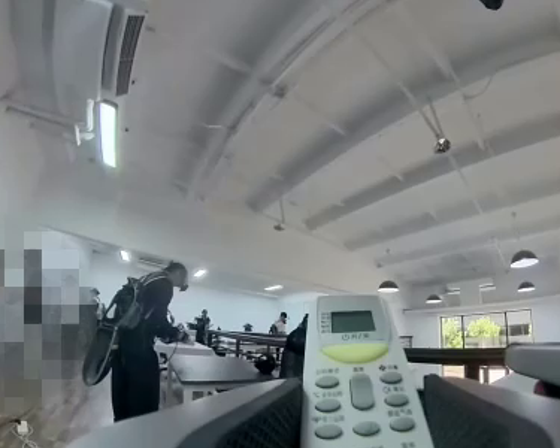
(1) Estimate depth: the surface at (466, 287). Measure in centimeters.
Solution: Roughly 513.5cm from the viewpoint.
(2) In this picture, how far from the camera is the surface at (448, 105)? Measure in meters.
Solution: Roughly 2.102m.
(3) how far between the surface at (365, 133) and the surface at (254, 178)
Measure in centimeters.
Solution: Around 217.0cm, point to point.
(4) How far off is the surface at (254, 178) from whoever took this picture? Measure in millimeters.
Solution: Roughly 4349mm.
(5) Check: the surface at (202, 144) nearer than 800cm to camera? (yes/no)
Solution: yes
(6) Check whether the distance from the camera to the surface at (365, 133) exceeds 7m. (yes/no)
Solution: no
